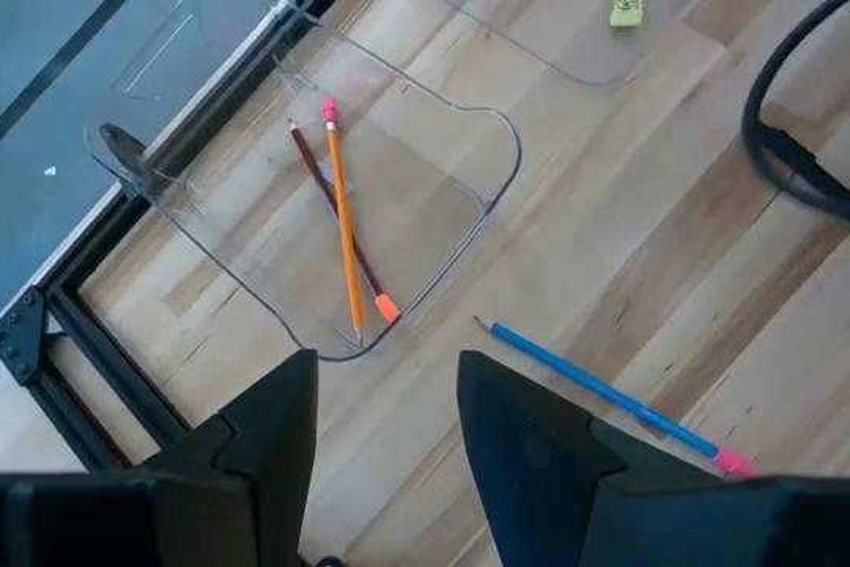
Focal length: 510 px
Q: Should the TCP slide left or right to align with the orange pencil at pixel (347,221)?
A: left
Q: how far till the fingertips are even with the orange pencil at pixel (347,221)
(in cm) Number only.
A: 28.9
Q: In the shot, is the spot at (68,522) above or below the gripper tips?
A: below
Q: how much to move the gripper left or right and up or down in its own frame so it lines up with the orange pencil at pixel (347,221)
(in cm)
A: left by 1.4 and down by 3.0
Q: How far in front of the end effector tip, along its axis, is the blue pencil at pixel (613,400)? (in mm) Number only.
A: 190
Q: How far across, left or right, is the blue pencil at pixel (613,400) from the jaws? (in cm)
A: right by 16.1
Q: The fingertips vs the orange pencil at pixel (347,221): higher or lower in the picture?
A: lower
